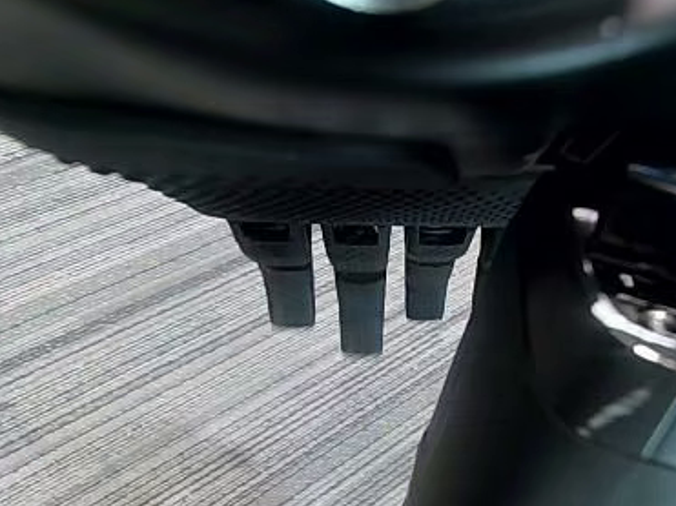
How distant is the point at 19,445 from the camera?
526 mm

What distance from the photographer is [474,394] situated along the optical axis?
0.208 ft

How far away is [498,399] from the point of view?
5.9 cm

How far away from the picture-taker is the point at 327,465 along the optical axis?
0.555m

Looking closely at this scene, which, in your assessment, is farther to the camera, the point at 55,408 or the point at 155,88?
the point at 55,408

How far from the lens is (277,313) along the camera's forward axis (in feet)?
0.514

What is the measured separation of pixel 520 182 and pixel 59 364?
57.3cm

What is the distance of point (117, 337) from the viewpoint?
56.7 cm

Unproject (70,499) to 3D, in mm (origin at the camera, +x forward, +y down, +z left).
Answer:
(517, 225, 241)

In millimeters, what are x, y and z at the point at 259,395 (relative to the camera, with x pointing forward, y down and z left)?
(567, 147, 79)

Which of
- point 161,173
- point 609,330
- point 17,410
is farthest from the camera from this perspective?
point 17,410

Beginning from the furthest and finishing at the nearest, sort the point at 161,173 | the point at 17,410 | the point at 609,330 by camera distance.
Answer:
1. the point at 17,410
2. the point at 161,173
3. the point at 609,330

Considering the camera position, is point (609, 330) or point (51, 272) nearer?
point (609, 330)

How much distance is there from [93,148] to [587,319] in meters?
0.056

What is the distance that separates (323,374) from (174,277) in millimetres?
180

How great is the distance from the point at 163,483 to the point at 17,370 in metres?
0.167

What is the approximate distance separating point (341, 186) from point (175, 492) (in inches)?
21.11

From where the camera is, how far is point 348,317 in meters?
0.175

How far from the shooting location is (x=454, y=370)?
70 mm

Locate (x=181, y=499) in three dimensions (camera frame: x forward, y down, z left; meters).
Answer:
(0.528, 0.236, 0.148)

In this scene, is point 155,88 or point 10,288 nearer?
point 155,88

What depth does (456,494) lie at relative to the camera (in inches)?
2.60

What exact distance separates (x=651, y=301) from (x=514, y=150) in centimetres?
2.2
